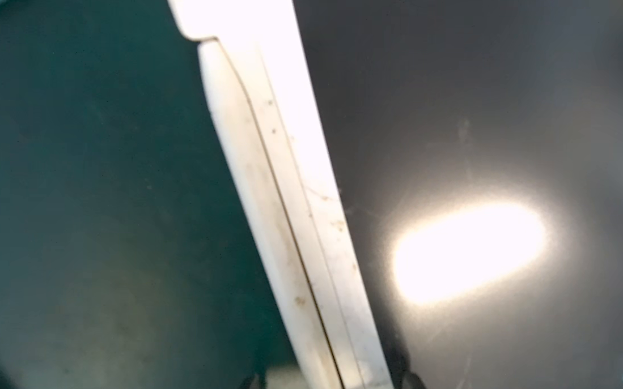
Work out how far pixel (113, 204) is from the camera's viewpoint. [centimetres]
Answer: Depth: 8.4 centimetres.
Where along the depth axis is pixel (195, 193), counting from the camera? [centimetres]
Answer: I'd say 8.3 centimetres.
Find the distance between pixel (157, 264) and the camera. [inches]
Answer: Approximately 3.5 inches.
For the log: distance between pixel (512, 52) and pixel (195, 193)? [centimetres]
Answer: Around 7.1 centimetres, point to point.
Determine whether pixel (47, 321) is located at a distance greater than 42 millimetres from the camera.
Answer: Yes
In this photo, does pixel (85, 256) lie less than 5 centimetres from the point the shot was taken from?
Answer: No
